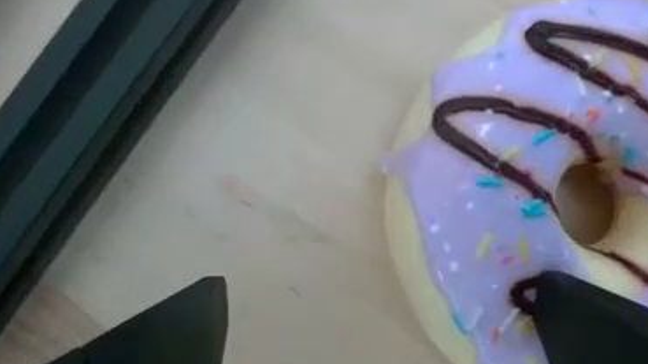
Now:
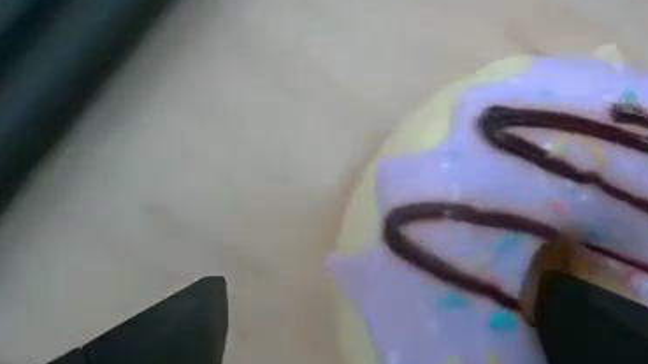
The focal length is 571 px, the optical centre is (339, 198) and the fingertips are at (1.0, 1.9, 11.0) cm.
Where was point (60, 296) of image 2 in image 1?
[150, 264]
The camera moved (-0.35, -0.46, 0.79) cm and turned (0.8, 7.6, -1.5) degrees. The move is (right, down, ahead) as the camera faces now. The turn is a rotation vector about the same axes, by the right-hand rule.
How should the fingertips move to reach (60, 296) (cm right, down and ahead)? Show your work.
Same point in image 1: (150, 264)
Lens distortion: small
Corrected for the turn = (150, 264) rotated by (-0.8, -7.6, 1.5) degrees = (59, 270)
Disparity in y = 270 - 296 = -26 px
Pixels from centre = 270 - 198 = 72 px
Depth = (focal length × move down - pixels from centre × move ahead) / disparity = (571 × (-0.46) - 72 × 0.79) / (-26) = (-262.66 - 56.88) / (-26) = -319.54 / (-26) = 12.3 cm
Right of the camera = (x - centre x) × depth / focal length = (60 - 339) × 12.3 / 571 = -6.0 cm
Down from the camera = (y - centre y) × depth / focal length = (296 - 198) × 12.3 / 571 = 2.1 cm
From the fingertips = (right, down, depth) - fingertips = (-6.0, 2.1, 12.3) - (1.0, 1.9, 11.0) = (-7.0, 0.2, 1.3) cm
Is that point where the fingertips would close? no
